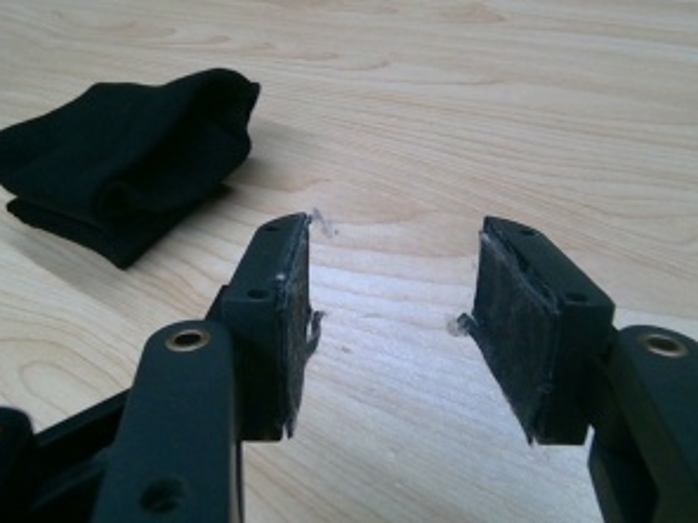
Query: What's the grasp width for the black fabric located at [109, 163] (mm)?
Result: 115mm or so.
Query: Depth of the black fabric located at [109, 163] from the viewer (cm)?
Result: Around 19.4cm.
